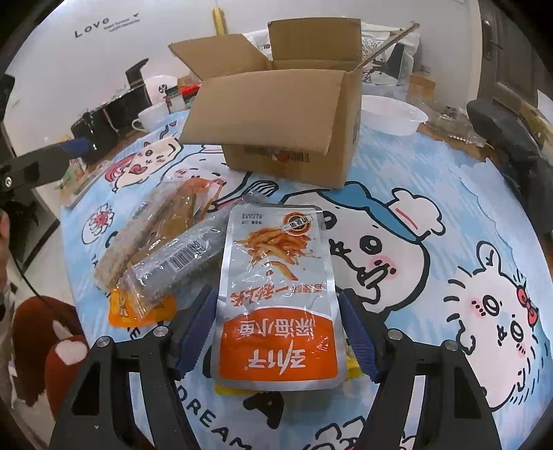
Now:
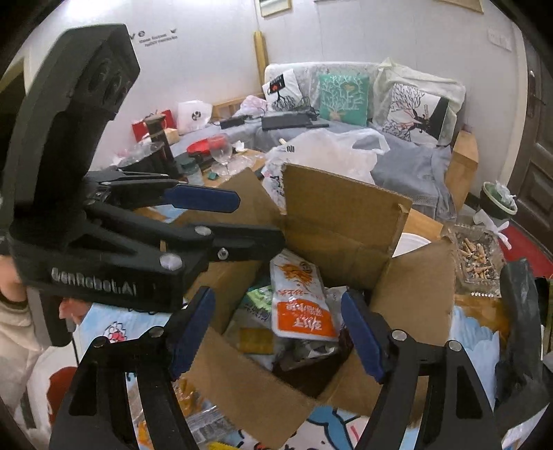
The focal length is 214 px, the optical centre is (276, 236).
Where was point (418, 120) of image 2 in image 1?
[376, 64]
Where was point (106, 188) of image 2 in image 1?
moved
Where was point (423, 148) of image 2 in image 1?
[384, 87]
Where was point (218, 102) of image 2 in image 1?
[182, 75]
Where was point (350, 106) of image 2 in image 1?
hidden
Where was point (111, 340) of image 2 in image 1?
[96, 228]
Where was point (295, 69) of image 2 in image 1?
[255, 35]
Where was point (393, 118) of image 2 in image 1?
hidden
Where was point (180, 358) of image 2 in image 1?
on the gripper
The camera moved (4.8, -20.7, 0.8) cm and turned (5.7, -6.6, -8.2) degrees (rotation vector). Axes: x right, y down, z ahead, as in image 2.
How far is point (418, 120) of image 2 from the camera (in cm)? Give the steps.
Match in image 1: (376, 64)
Lens distortion: too large to triangulate
Depth by eye: about 91.1 cm
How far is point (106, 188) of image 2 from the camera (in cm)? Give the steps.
Match in image 1: it moved, so can't triangulate
Depth by eye: about 10.1 cm
